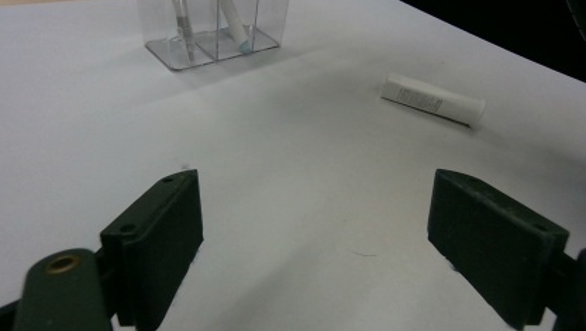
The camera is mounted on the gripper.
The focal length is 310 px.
Question: does pixel (121, 313) sit further than 4 centimeters away from the lens
Answer: yes

Question: Relative to the camera, is pixel (403, 266) farther off than pixel (20, 258)?
Answer: yes

Question: How far is pixel (400, 295) from where the picture was taken? Reply in plain English.
Answer: Its depth is about 15.8 centimeters.

Question: At what distance from the camera does pixel (507, 279) appear? Reply in plain English.
Answer: 6.9 centimeters from the camera.

Question: Is pixel (419, 123) or pixel (259, 234) the nearer one? Reply in plain English.
Answer: Pixel (259, 234) is closer to the camera.

Question: Now find how far pixel (419, 123) is from pixel (403, 266). Reply in plain English.
Answer: Around 15.2 centimeters, point to point.

Question: Give me the direct distance from pixel (507, 279) to pixel (259, 234). Reply in plain English.
Answer: About 11.9 centimeters apart.

